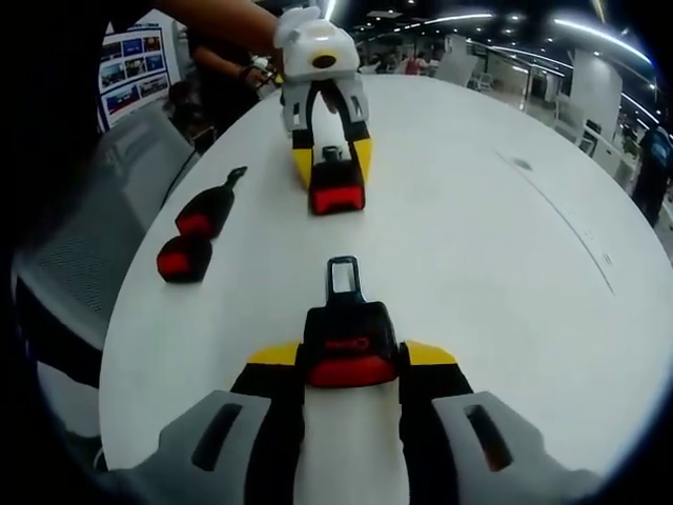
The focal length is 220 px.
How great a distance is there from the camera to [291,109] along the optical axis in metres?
0.199

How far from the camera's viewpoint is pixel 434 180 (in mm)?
238

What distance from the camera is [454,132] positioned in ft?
1.196

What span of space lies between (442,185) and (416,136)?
0.553ft

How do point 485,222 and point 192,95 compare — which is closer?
point 485,222

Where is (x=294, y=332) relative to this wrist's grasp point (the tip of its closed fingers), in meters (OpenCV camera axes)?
(-0.035, -0.008, 0.009)

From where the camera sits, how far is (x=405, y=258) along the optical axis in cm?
16.7

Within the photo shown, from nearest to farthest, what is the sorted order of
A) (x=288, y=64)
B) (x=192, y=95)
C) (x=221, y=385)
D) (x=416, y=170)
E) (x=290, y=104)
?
(x=221, y=385) < (x=288, y=64) < (x=290, y=104) < (x=416, y=170) < (x=192, y=95)

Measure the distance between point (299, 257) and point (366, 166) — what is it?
0.399 feet

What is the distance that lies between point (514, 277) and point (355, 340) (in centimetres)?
14.0

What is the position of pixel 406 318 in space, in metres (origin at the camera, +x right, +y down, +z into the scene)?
(0.040, 0.044, 0.134)

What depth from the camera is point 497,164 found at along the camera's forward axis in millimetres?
269

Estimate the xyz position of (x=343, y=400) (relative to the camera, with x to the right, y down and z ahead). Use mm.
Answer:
(0, 84, 104)

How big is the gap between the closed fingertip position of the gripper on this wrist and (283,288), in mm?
67

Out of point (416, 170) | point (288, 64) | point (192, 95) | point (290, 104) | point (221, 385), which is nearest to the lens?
point (221, 385)

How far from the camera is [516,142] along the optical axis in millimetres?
352

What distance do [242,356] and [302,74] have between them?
0.245 metres

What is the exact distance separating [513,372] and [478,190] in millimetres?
201

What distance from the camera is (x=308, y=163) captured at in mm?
216

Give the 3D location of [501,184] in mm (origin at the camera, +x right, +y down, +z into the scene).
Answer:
(206, -85, 231)

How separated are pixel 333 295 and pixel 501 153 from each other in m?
0.388

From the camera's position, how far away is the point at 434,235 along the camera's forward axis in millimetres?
180

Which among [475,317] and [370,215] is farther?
[370,215]

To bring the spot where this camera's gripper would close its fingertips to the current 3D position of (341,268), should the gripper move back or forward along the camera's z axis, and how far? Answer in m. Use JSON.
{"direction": "forward", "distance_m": 0.036}

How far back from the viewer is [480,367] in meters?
0.104

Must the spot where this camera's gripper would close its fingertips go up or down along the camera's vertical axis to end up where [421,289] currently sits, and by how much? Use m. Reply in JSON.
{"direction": "up", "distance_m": 0.034}

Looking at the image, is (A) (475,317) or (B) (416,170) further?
(B) (416,170)
